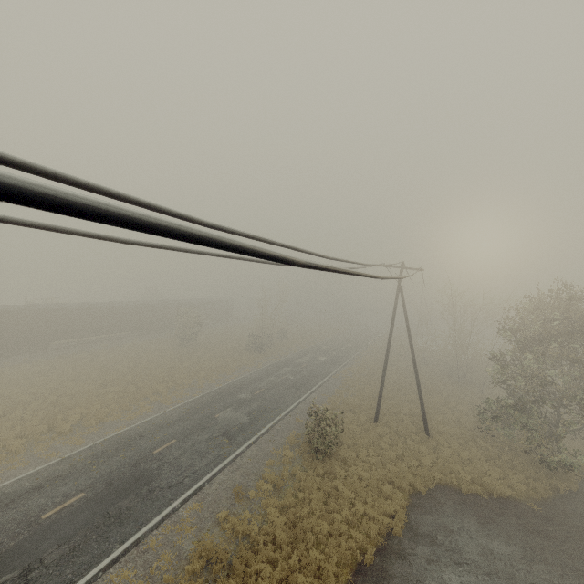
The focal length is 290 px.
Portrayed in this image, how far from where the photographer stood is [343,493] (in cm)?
1398

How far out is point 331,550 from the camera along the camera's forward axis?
11.3 metres

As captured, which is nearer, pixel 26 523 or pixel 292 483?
pixel 26 523

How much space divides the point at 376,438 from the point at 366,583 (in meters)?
9.84

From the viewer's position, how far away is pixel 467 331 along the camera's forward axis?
110ft

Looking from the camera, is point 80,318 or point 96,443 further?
point 80,318

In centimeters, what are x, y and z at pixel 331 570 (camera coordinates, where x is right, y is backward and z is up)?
(140, -1028, -982)

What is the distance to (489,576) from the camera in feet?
36.3

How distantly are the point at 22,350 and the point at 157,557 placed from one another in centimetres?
3179

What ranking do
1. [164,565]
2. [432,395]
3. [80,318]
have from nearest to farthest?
[164,565], [432,395], [80,318]

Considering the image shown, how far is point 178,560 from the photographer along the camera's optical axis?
10.4m

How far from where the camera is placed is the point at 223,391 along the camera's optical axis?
2527cm

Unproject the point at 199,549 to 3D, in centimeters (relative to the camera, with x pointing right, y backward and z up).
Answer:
(-330, -1040, -918)

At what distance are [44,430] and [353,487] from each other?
18385mm

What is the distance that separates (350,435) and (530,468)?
10.7 metres

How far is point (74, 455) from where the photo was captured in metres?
15.4

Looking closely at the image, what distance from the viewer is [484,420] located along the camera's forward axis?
20.1 metres

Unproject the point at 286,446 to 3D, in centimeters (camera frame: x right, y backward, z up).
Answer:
(-30, -1767, -936)

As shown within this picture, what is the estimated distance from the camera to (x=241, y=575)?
9969 millimetres

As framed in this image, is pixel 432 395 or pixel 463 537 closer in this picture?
pixel 463 537

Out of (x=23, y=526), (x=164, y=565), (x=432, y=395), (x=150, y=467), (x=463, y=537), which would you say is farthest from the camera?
(x=432, y=395)
